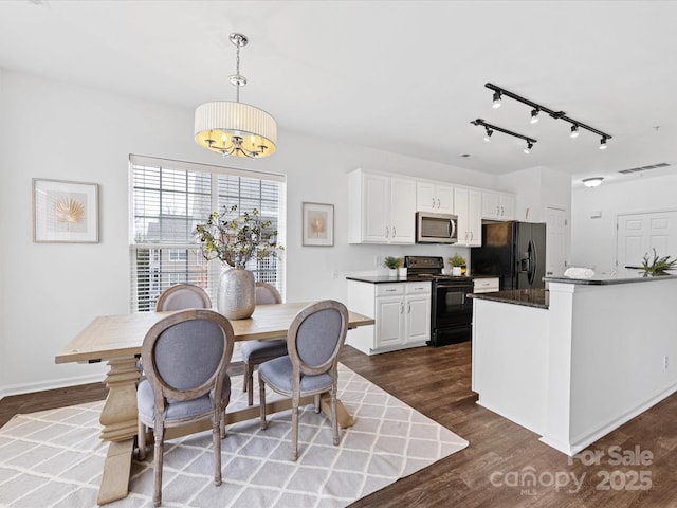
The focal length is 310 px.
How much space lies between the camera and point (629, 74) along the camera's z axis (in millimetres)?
2510

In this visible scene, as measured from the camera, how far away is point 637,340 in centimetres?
248

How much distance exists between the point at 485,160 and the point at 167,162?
452 cm

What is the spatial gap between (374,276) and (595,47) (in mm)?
3173

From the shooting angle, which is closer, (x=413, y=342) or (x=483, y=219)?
(x=413, y=342)

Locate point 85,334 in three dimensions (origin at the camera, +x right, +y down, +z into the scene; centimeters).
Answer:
(-150, 48, 182)

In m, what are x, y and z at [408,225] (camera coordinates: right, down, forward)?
(1.02, -0.41, 4.46)

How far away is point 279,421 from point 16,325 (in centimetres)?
253

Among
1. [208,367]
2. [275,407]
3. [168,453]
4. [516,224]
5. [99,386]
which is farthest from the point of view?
[516,224]

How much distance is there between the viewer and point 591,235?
6.75 metres

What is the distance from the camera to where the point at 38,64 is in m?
2.52

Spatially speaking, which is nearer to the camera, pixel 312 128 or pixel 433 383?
pixel 433 383

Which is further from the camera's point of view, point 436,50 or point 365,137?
point 365,137

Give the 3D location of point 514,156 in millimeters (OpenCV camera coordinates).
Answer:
(2684, -1491, 4672)

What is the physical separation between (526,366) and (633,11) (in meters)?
2.37

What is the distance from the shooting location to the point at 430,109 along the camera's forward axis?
10.6 ft

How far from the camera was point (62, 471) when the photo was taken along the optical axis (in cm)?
177

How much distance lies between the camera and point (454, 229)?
187 inches

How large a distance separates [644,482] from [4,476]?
3611 millimetres

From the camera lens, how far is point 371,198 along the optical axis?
4145 millimetres

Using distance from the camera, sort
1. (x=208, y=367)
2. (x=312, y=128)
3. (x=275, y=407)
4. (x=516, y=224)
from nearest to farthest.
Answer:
(x=208, y=367) → (x=275, y=407) → (x=312, y=128) → (x=516, y=224)

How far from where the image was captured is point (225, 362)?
1.66m

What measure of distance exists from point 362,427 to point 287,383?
2.42ft
